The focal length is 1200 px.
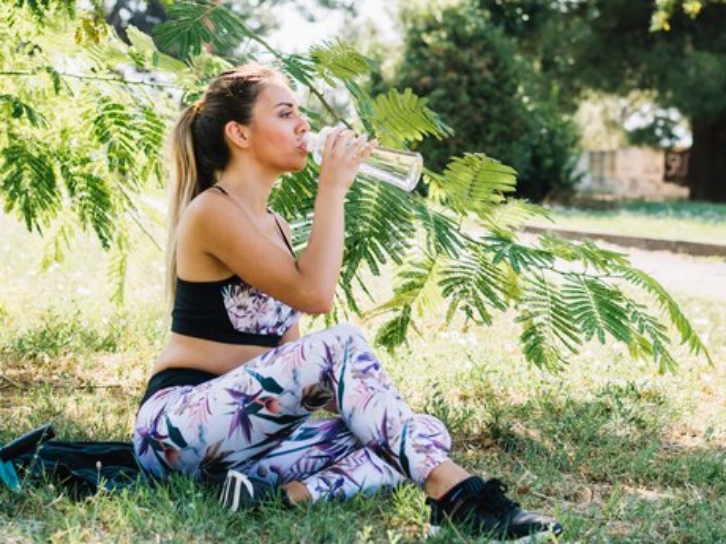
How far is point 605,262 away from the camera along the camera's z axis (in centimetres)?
413

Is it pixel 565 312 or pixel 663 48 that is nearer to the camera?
pixel 565 312

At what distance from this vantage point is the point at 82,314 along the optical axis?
694 centimetres

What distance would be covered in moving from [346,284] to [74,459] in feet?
3.73

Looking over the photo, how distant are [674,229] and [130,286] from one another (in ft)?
32.0

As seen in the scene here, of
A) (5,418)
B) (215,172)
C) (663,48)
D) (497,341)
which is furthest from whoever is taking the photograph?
(663,48)

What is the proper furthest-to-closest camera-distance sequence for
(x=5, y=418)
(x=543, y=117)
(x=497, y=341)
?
(x=543, y=117), (x=497, y=341), (x=5, y=418)

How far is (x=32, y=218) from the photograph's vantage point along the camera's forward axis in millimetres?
5074

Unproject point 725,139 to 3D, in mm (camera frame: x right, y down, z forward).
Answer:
(8515, -3117, 28528)

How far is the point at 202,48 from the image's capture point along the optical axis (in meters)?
4.29

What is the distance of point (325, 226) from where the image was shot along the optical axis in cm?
352

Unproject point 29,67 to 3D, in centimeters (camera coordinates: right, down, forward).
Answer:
(-161, -99, 575)

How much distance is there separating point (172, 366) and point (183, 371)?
4 cm

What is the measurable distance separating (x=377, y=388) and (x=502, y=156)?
1686 centimetres

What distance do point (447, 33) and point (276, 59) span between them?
16.3 metres

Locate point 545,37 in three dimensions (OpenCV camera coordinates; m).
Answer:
(3.66, -4.72, 24.26)

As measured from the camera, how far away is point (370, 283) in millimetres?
8340

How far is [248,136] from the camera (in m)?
3.72

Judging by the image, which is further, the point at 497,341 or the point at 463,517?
the point at 497,341

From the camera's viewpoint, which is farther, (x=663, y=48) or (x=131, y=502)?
(x=663, y=48)

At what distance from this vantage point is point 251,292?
145 inches

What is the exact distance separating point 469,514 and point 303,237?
4.39 feet

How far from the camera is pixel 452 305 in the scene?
4142 mm
